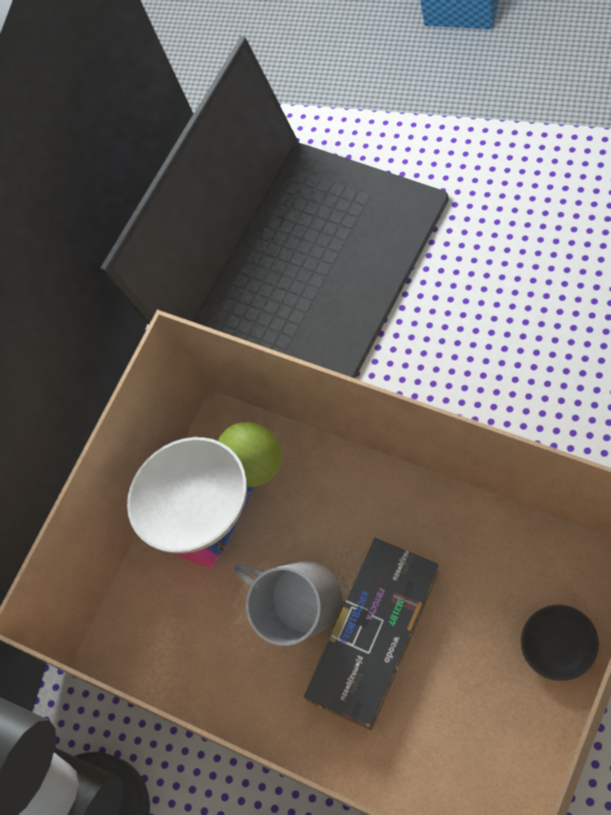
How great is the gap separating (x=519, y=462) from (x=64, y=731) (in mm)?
627

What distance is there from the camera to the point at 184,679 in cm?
146.7

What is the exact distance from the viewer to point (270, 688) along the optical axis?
144.3cm

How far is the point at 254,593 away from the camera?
4.565ft

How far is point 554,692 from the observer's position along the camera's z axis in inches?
54.28

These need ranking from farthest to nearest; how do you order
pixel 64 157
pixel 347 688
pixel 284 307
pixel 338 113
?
1. pixel 338 113
2. pixel 284 307
3. pixel 64 157
4. pixel 347 688

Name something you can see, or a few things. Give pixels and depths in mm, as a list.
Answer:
- mug (290, 601): 1462 mm
- box (372, 633): 1403 mm

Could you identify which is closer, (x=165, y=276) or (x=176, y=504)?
(x=176, y=504)

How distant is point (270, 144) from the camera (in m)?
1.657

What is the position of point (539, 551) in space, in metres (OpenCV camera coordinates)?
(0.271, 0.167, 1.442)

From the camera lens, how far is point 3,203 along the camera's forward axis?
1369 millimetres

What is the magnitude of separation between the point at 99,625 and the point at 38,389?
29.6cm

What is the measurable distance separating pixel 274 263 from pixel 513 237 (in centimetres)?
31.4

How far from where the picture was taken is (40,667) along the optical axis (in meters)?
1.615

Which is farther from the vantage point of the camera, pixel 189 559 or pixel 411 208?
pixel 411 208

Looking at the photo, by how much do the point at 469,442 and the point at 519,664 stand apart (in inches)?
10.43

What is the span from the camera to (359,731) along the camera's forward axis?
1404 millimetres

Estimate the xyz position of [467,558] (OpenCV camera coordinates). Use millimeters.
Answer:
(189, 176, 1456)
